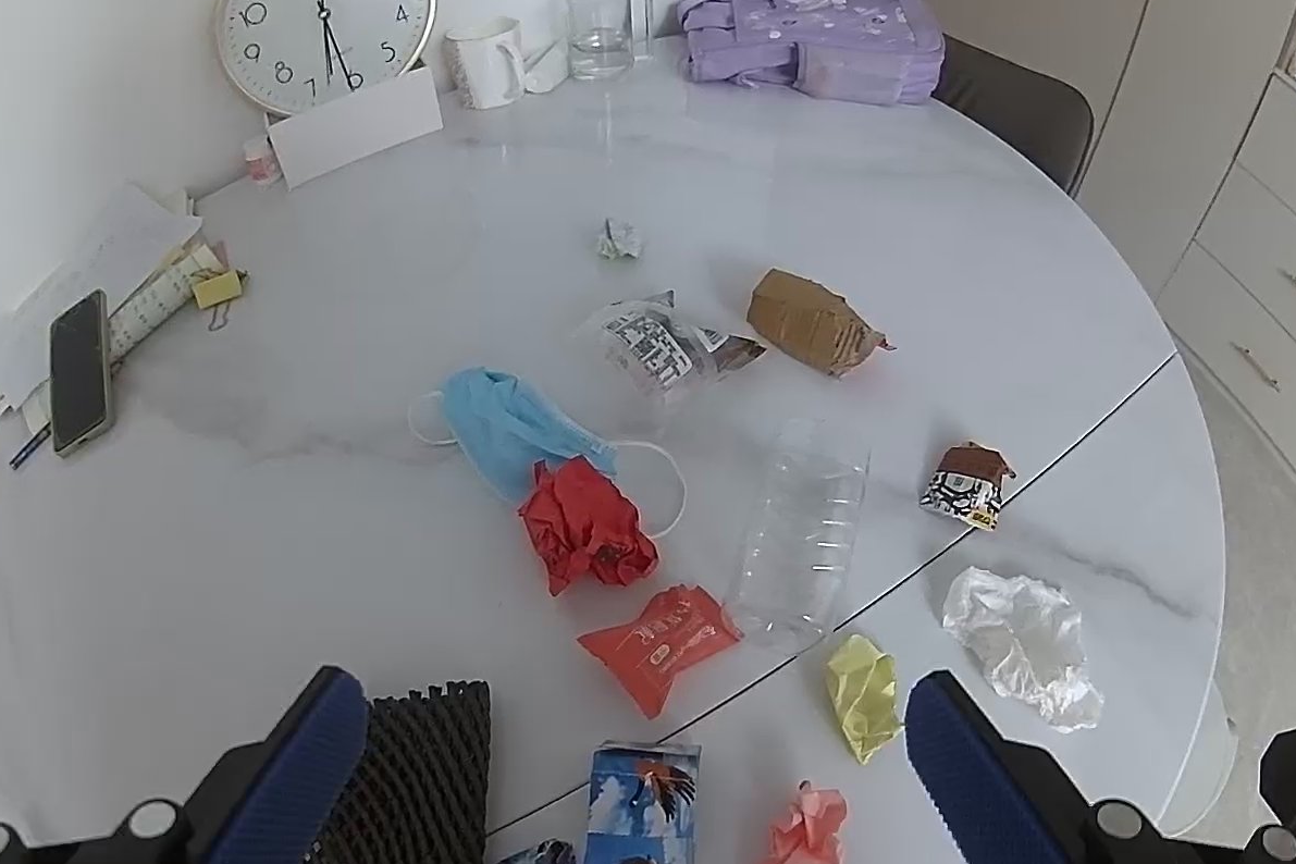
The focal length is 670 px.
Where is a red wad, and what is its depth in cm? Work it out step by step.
Location: (588, 527)
Opposite edges: (561, 464), (610, 587)
Size in pixels = √((610 − 561)² + (587 − 464)²) = 132 px
Physical size ≈ 7.1 cm
Distance = focal length × physical size / size in pixels = 670 × 7.1 / 132 = 36.0 cm
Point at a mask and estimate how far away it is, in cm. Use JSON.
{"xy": [506, 429], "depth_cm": 36.3}
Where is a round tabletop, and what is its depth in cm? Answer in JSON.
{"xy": [234, 554], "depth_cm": 38.7}
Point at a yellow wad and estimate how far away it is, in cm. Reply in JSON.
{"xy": [862, 692], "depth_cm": 31.6}
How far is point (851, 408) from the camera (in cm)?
43.3
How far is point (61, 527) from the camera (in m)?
0.402
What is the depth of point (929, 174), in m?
0.597
